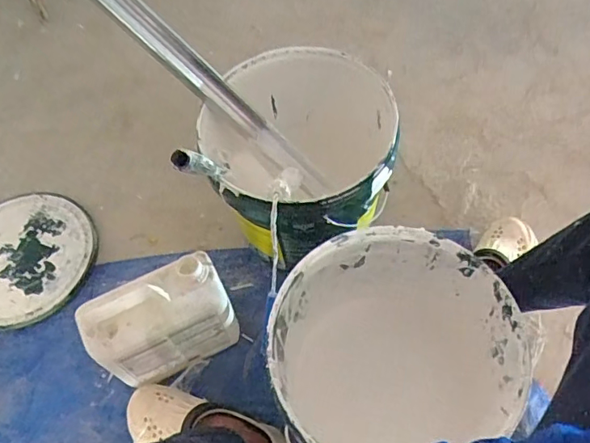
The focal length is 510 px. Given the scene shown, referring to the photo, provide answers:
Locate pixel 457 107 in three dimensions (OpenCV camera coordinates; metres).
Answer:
(0.356, -0.248, 1.122)

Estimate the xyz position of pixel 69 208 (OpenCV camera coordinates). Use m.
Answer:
(-0.465, -0.027, 1.055)

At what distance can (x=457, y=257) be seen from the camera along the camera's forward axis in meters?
0.665

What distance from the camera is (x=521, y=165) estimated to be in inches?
42.90

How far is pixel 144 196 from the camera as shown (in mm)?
1059

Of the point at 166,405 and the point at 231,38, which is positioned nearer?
the point at 166,405

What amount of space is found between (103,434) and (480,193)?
2.723 feet

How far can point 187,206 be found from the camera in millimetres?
1045

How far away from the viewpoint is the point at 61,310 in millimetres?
973

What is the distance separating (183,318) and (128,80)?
28.11 inches

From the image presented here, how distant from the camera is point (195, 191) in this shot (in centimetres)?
105.9

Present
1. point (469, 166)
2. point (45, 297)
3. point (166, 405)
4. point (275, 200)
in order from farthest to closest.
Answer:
1. point (469, 166)
2. point (45, 297)
3. point (166, 405)
4. point (275, 200)

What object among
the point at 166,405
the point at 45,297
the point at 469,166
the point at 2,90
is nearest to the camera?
the point at 166,405

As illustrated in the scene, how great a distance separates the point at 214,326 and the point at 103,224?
1.275ft

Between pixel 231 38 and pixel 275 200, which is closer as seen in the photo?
pixel 275 200

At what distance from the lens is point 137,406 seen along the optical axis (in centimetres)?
82.7

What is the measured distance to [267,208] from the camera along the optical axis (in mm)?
716

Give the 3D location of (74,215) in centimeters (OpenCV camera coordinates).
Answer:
(-45.0, -1.2, 104.8)

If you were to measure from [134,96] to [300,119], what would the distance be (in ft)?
1.517

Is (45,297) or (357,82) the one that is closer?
(357,82)

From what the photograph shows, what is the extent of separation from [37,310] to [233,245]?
38.5 cm

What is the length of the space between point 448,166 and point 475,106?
0.535ft

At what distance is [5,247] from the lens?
1009 mm
